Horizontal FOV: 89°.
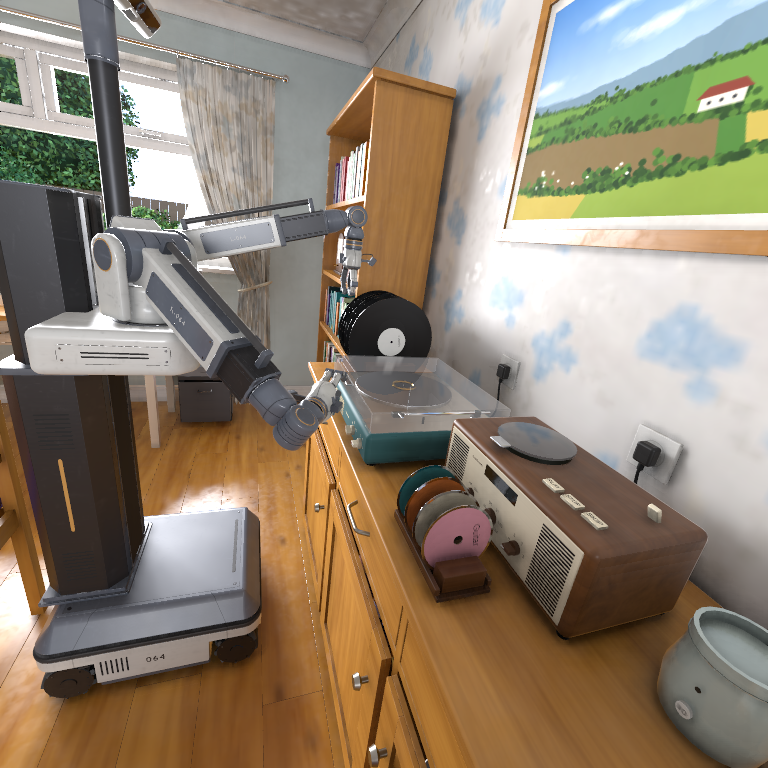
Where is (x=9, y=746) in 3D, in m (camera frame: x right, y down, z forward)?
(-0.927, 0.897, 0.955)

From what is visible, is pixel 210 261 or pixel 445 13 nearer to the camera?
pixel 445 13

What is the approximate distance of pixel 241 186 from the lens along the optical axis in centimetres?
242.6

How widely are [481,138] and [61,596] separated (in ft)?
6.095

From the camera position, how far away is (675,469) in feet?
2.288

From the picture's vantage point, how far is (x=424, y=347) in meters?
1.380

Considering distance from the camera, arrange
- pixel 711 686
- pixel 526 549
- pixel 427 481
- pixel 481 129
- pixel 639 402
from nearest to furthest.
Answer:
pixel 711 686, pixel 526 549, pixel 427 481, pixel 639 402, pixel 481 129

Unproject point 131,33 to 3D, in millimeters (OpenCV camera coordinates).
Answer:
(-1381, -1917, 2111)

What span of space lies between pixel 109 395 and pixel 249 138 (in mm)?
2097

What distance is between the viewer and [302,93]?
2.438 meters

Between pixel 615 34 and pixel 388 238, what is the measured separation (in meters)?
0.882

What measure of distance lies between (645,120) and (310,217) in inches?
32.47

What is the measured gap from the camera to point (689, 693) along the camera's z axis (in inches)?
16.52

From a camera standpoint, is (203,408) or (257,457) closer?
(257,457)

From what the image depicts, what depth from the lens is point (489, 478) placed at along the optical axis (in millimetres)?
665

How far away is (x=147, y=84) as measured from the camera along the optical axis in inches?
90.66

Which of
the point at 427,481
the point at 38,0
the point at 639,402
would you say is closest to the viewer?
the point at 427,481

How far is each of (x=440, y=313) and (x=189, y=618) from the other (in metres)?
1.322

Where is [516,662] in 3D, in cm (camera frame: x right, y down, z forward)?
(16.6, 34.9, 48.4)

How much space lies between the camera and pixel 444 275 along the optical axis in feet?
5.057

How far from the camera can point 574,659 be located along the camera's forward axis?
0.497 metres

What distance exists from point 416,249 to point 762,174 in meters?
1.130

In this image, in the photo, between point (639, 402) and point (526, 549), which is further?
point (639, 402)
